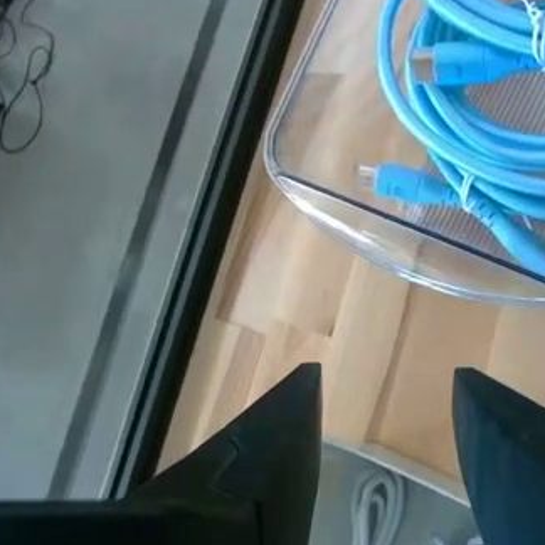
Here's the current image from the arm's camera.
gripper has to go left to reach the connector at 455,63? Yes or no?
No.
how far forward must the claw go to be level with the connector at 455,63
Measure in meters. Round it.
About 0.15m.
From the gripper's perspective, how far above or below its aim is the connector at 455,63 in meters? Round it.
Up: 0.07m.
